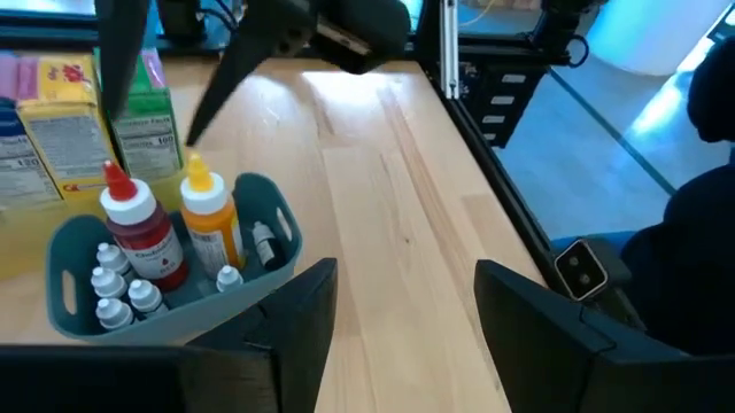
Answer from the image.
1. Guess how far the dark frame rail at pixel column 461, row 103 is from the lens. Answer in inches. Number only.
21.3
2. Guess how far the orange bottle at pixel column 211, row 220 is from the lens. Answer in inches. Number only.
9.9
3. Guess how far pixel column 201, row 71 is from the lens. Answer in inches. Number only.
19.6
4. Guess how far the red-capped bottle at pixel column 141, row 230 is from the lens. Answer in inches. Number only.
9.4
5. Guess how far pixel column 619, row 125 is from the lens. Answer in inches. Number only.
89.9
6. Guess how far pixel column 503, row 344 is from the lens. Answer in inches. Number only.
3.4
